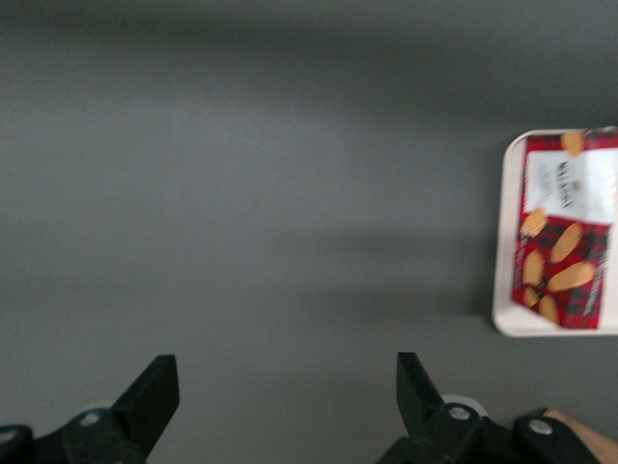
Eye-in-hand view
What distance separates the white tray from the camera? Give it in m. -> Approximately 0.502 meters
